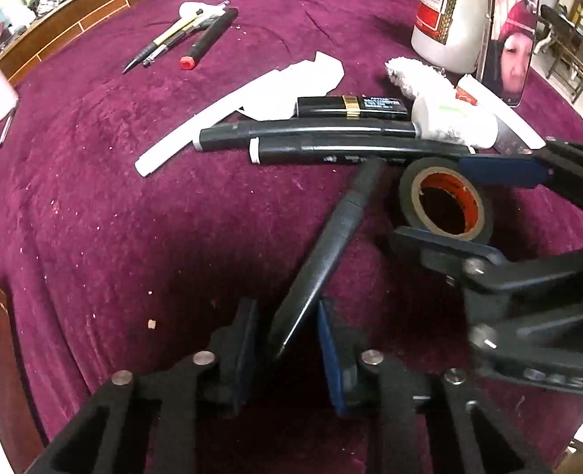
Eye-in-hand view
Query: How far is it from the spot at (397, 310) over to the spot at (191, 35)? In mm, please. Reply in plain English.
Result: As the crow flies, the spot at (397, 310) to the spot at (191, 35) is 345 millimeters.
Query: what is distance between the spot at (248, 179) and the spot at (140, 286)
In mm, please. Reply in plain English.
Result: The Euclidean distance from the spot at (248, 179) to the spot at (140, 286) measures 88 millimeters.
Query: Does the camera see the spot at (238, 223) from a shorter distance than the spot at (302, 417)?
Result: No
